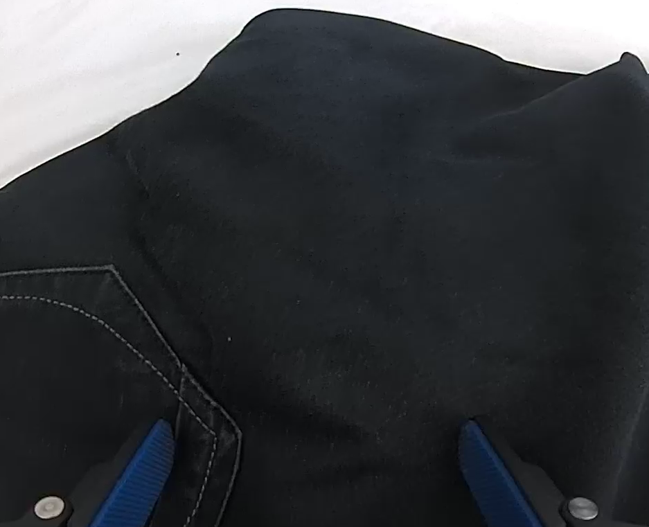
Distance of the surface at (379, 523) from the lens? (Unit: cm) Just the number.

11.3

From the camera, how far is the surface at (310, 372)? (Unit: cm) Just the number.

13.3

Checking: how far is the surface at (445, 182) from my camera right now? (Unit: cm) Just the number.

15.2

depth of the surface at (95, 503)
(Unit: cm) Just the number.

7.3

Distance from the surface at (398, 450) to the surface at (379, 523)? (Unit: cm) Just the number.

2.4

Looking at this photo, is the surface at (413, 146) or the surface at (398, 450) farther from where the picture was taken?

surface at (413, 146)

Tell me how far into the scene the surface at (638, 333) sits, measured from the camera. (Unit: cm) Just the number.

10.5

Straight-line distance, the surface at (638, 333) to the surface at (413, 146)? (Unit: cm) Just the number.

10.7

